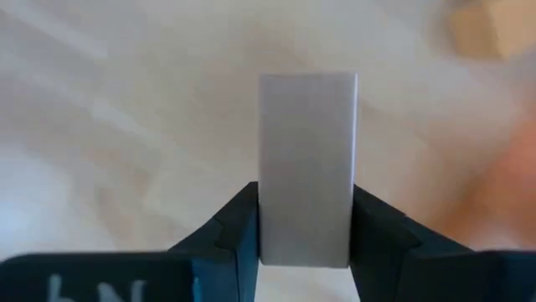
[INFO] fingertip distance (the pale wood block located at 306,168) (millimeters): 30
